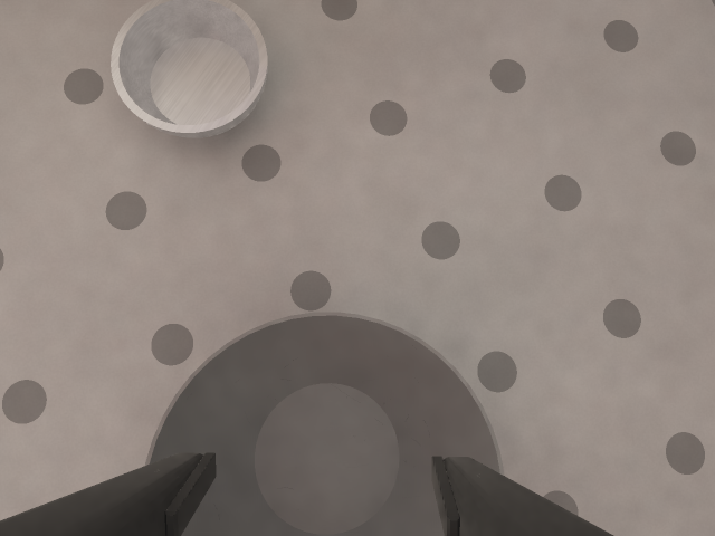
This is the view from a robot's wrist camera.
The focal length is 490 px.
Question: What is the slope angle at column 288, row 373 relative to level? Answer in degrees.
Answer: 59

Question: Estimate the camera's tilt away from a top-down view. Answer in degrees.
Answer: 10

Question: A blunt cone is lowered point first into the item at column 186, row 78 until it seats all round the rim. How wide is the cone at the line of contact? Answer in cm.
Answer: 4.9

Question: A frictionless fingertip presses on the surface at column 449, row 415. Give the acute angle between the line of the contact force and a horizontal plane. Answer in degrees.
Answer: 24

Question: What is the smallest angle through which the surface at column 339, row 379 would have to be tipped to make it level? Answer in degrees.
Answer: 56

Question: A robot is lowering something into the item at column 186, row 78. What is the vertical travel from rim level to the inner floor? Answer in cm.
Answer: 1.5

